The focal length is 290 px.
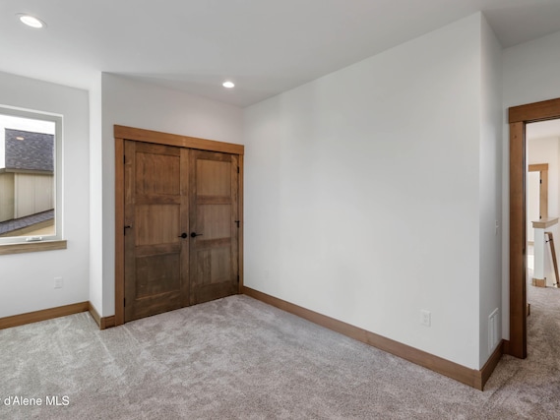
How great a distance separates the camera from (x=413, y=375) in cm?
226

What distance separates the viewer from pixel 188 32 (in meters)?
2.37

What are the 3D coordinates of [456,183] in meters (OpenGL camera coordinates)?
(1.35, 0.20, -2.22)

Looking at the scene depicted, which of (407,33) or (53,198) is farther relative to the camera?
(53,198)

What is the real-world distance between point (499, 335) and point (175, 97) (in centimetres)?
422

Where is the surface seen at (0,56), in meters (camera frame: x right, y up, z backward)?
(-2.63, 1.44, -2.76)

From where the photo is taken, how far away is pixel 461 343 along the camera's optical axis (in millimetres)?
2192

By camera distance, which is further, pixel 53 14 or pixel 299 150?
pixel 299 150

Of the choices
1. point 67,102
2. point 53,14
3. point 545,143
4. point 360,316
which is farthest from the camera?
point 545,143

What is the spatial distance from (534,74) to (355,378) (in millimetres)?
2894

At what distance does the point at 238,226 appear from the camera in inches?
170

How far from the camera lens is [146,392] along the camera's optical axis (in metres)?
2.07

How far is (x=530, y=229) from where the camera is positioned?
651 cm

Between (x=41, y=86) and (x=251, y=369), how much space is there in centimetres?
378

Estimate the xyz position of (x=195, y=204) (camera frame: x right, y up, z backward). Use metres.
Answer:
(-1.11, 0.08, -3.85)

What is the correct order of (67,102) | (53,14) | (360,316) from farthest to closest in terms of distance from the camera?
1. (67,102)
2. (360,316)
3. (53,14)

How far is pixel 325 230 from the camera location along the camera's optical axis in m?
3.20

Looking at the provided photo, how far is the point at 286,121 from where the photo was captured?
12.0ft

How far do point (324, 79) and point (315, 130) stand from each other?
0.55 m

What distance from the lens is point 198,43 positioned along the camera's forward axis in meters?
2.55

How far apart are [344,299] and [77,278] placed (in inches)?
127

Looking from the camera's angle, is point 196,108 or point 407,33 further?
point 196,108

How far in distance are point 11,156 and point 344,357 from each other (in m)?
4.06
